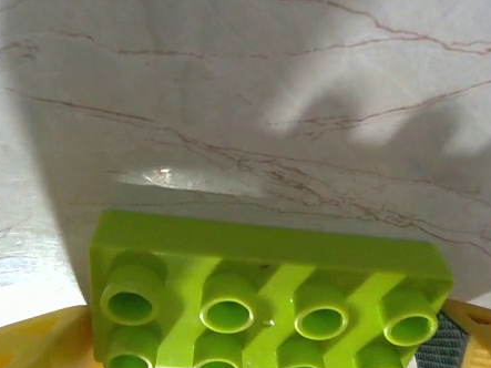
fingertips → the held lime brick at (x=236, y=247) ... 0.03 m.
